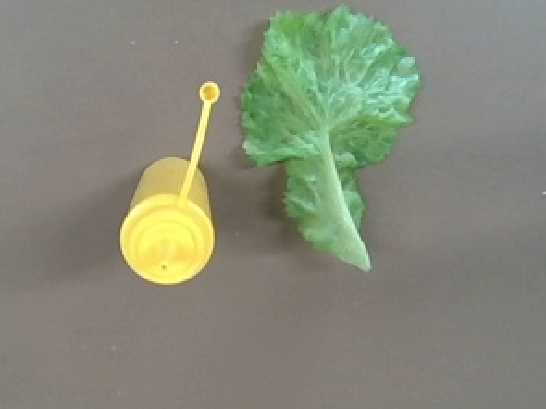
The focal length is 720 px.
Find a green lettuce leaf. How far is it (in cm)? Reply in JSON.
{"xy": [330, 89], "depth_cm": 46.6}
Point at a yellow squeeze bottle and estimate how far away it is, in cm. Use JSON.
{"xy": [165, 237], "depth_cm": 35.0}
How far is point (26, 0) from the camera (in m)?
0.471
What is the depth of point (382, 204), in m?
0.499
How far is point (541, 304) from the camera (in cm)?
51.3
